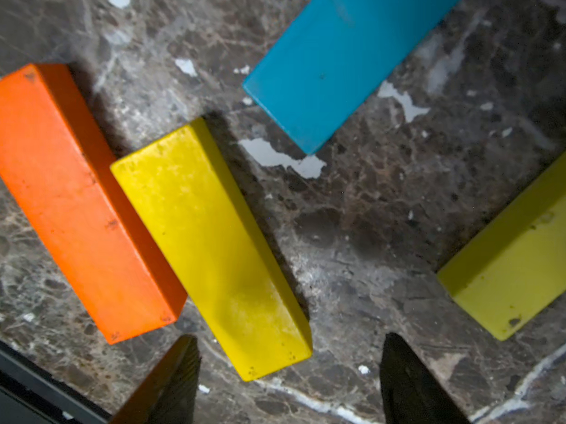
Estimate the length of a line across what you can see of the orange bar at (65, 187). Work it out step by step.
Real size ≈ 8.8 cm
Endpoints: (6, 76), (143, 333)
Size in pixels = √((143 - 6)² + (333 - 76)²) = 291 px
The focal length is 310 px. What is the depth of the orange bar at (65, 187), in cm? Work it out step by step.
Distance = focal length × real size / size in pixels = 310 × 8.8 / 291 = 9.4 cm
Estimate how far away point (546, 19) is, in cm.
9.8
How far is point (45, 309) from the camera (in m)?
0.125
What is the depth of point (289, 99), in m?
0.090
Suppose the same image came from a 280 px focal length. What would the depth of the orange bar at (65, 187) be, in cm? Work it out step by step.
Distance = focal length × real size / size in pixels = 280 × 8.8 / 291 = 8.5 cm
